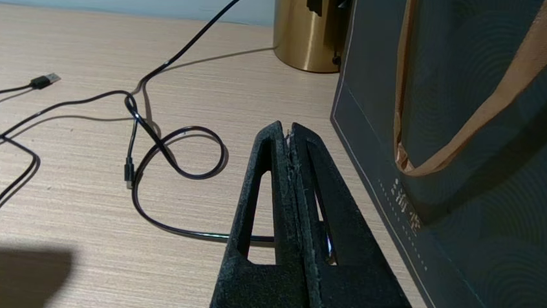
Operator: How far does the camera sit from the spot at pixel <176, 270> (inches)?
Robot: roughly 12.8 inches
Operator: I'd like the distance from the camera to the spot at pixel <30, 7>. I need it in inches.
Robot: roughly 24.6 inches
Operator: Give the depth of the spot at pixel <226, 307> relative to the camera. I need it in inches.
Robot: roughly 2.9 inches
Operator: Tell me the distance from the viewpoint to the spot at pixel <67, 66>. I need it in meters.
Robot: roughly 0.518 meters
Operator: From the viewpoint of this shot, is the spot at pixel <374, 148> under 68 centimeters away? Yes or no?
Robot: yes
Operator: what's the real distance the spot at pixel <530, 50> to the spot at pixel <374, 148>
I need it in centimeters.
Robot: roughly 23.2 centimeters
